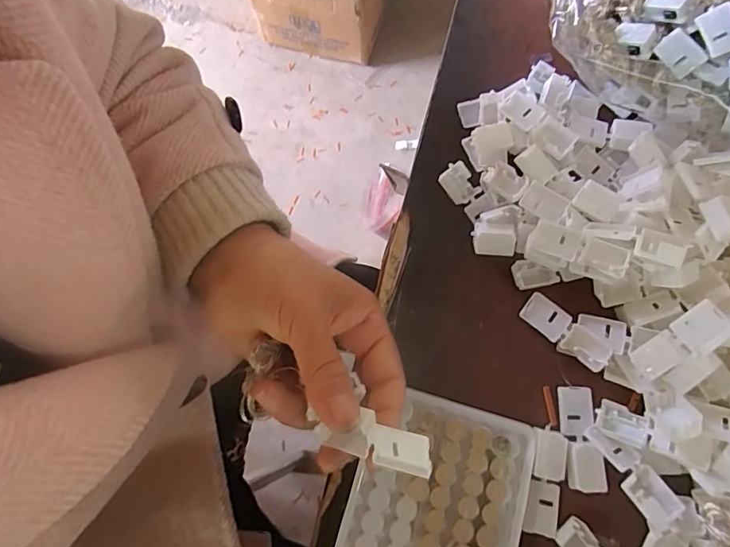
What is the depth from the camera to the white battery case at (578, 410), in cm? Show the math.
Edges: (575, 386), (575, 440)
True span across the view ≈ 3.2 cm
Span in the image = 440 - 386 = 54 px
Focal length ≈ 480 px
Depth = focal length * true span / span in the image = 480 * 3.2 / 54 = 28.4 cm
